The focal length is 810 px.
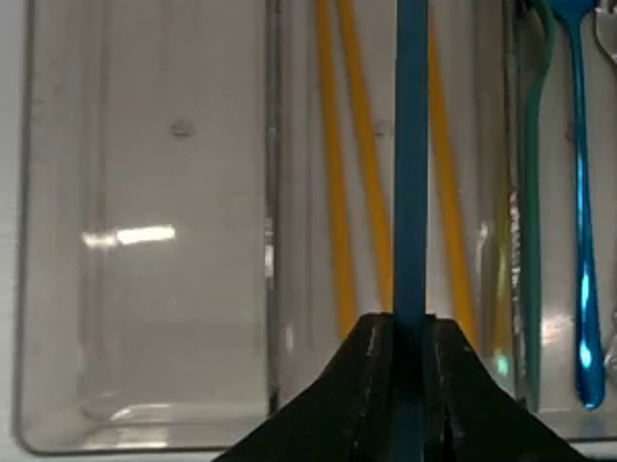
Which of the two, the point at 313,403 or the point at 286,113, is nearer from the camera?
the point at 313,403

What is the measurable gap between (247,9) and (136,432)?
0.170 m

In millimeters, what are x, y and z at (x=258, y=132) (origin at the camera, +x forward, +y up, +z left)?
(324, 39, 19)

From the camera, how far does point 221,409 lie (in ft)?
1.031

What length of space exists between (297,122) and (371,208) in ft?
0.148

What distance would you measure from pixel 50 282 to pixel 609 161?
0.225 meters

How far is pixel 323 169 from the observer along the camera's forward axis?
32.2 cm

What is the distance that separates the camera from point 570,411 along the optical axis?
31.0 cm

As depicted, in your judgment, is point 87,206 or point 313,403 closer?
point 313,403

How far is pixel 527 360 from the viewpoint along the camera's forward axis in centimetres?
31.0

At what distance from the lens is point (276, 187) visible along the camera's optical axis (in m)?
0.322

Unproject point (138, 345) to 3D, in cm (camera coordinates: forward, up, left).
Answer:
(31.7, -4.4, 6.3)

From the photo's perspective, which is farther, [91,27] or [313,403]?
[91,27]

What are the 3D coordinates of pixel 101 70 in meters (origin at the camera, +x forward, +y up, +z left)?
(0.328, 0.063, 0.080)

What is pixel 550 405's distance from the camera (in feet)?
1.019

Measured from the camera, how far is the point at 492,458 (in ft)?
0.258

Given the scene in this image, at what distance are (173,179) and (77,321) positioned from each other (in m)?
0.065

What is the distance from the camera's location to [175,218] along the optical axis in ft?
1.055

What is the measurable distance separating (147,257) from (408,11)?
20.9 centimetres

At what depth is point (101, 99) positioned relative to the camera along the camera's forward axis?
327 mm

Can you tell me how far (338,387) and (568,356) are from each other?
232 millimetres
